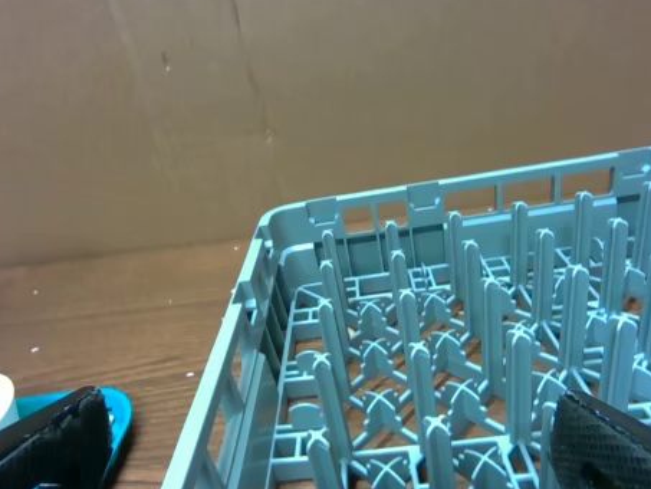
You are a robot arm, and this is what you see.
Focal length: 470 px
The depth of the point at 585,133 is 55 cm.
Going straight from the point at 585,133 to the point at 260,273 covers 44 cm.
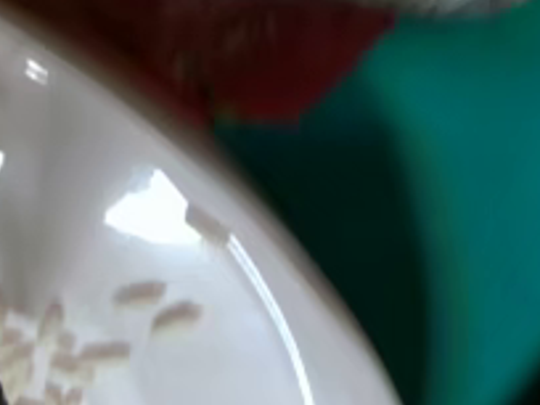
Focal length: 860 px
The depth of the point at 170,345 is 11 cm.
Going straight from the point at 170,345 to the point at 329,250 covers 2 cm.
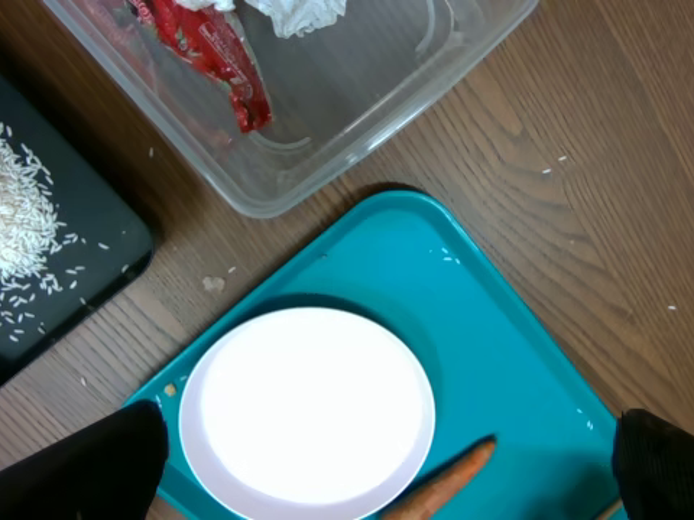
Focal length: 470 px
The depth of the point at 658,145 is 33 cm.
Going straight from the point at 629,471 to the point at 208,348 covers 31 cm.
